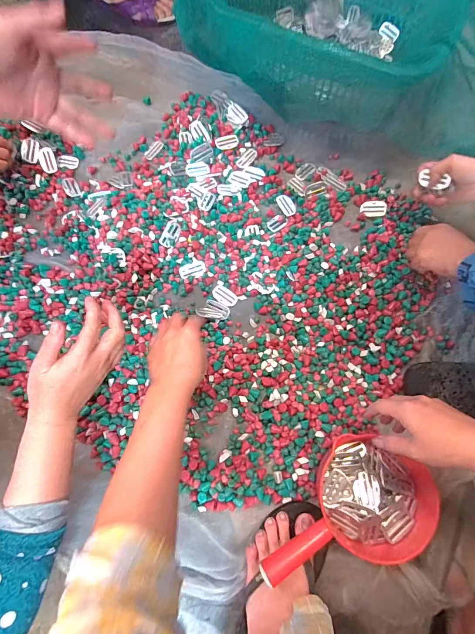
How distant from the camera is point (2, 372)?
529 millimetres

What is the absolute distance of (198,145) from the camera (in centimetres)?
64.6

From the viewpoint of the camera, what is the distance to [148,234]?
1.880ft

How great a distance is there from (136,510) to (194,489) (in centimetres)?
20.0

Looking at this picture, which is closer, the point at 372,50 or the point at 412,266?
the point at 412,266

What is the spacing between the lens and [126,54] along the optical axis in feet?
2.31

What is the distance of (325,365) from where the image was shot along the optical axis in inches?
21.27

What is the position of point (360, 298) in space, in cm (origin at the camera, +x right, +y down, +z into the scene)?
(21.6, -3.3, 57.4)

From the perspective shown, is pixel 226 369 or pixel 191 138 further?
pixel 191 138

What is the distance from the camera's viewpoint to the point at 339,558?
0.46m

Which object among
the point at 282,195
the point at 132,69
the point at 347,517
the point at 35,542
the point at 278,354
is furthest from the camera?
the point at 132,69

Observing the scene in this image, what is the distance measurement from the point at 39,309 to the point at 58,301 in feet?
0.11

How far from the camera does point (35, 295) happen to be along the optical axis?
0.57 metres

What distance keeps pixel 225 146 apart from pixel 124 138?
0.21m

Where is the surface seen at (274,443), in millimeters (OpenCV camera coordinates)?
(56, 193, 501)

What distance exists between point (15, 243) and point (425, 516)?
2.555 ft

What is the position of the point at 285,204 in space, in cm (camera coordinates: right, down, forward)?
(9.1, -21.5, 62.5)

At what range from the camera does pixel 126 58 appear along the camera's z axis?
2.324ft

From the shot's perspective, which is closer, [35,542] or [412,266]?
[35,542]

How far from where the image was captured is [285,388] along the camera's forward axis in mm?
530

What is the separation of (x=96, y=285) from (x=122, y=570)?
1.429 ft

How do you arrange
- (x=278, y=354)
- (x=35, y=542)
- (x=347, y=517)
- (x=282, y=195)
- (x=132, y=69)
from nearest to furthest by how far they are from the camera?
(x=35, y=542), (x=347, y=517), (x=278, y=354), (x=282, y=195), (x=132, y=69)

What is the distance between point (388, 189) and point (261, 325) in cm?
37.7
